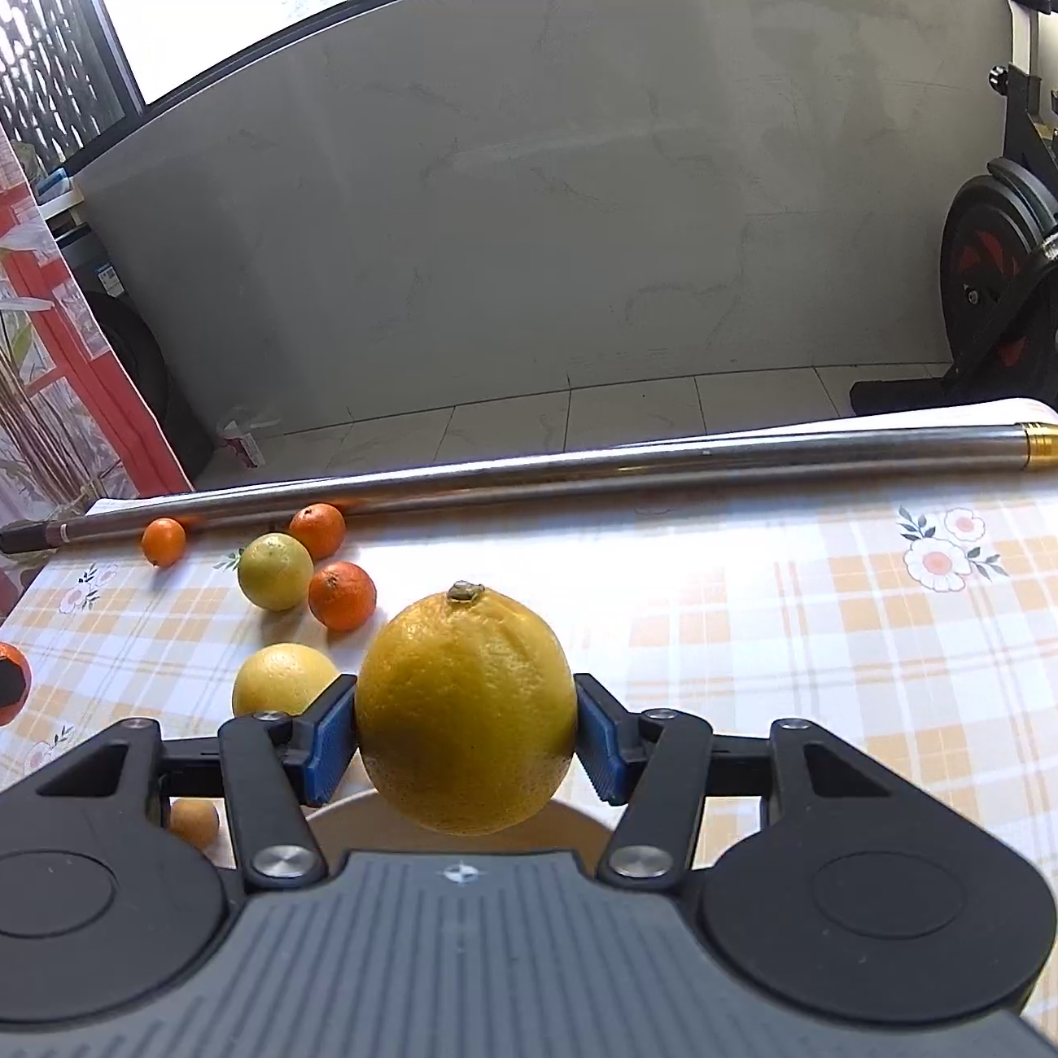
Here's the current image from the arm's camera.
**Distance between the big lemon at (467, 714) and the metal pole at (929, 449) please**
roughly 333 millimeters

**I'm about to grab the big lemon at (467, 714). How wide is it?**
roughly 45 millimeters

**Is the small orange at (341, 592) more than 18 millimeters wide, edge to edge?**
yes

